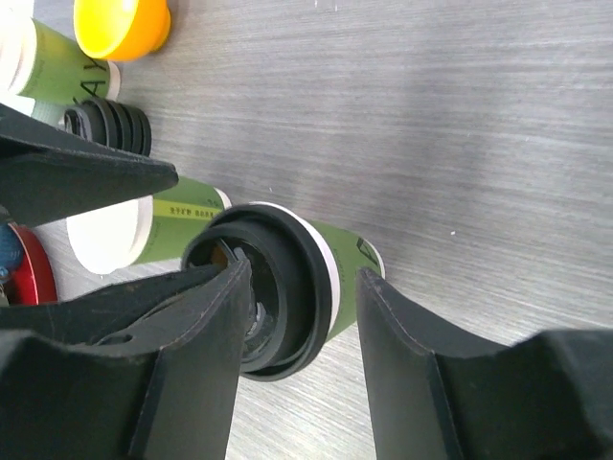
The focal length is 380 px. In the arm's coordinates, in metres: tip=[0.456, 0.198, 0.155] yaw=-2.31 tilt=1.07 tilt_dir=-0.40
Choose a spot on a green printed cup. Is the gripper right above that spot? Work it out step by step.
Green printed cup: pixel (45, 67)
Going straight down, the gripper lands at: (323, 274)
Error right in the image: about -0.330 m
Error up in the image: about 0.201 m
Image right, in the arm's axes = (cos(yaw), sin(yaw)) = (cos(-2.31), sin(-2.31)) = (-0.674, -0.739)
Image up, in the arm's axes = (-sin(yaw), cos(yaw)) = (0.739, -0.674)
Move = error right * image right + error up * image up = -0.330 * (-0.674, -0.739) + 0.201 * (0.739, -0.674) = (0.371, 0.108) m
Goal = tip + move = (0.456, 0.198) + (0.371, 0.108) = (0.827, 0.306) m
Distance to move = sqrt(0.371^2 + 0.108^2) = 0.386 m
Lined up (within 0.02 m)? 0.386 >= 0.02, so no
